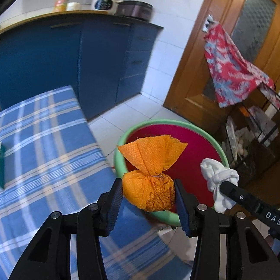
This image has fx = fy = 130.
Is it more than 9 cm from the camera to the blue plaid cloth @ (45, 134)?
Yep

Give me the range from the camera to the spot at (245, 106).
57.8 cm

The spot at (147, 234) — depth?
13.0 cm

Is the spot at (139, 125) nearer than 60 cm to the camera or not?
Yep

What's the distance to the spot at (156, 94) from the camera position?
133.4 cm

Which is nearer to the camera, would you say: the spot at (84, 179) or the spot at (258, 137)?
The spot at (84, 179)

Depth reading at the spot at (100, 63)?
70.9 cm

